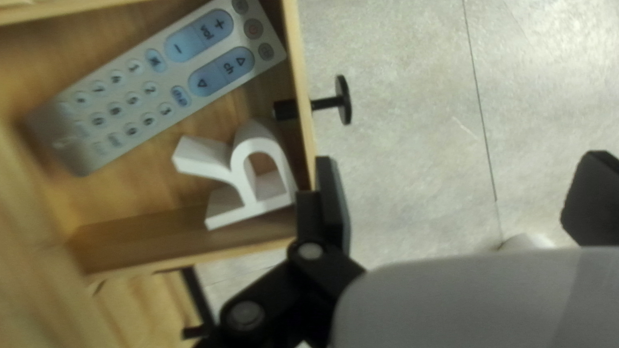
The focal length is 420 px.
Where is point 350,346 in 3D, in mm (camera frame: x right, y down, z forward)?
(7, 28, 70)

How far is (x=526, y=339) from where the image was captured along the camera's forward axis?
6.7cm

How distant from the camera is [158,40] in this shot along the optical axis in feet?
0.740

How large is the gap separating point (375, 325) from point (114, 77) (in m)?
0.216

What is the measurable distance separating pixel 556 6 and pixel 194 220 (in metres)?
0.319

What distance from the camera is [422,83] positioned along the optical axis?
0.354m

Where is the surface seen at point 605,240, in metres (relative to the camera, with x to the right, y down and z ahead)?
(0.094, 0.021, 0.136)

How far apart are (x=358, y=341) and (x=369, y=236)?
1.186 feet

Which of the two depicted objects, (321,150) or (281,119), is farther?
(321,150)

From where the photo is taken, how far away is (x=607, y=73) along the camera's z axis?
357mm

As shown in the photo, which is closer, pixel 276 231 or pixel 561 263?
pixel 561 263

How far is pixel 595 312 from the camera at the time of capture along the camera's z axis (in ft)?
0.234

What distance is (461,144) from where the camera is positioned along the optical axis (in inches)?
15.05

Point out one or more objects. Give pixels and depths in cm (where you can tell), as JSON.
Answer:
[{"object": "grey remote control", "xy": [156, 78], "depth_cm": 23.5}, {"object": "open wooden drawer", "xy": [297, 66]}, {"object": "white letter-shaped block", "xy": [243, 175], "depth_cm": 25.0}, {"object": "black knob", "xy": [344, 100], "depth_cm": 24.9}]

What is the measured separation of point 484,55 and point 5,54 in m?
0.335

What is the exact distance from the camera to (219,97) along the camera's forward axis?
0.829 feet

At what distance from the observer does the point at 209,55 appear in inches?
9.10

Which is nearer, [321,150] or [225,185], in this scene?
[225,185]
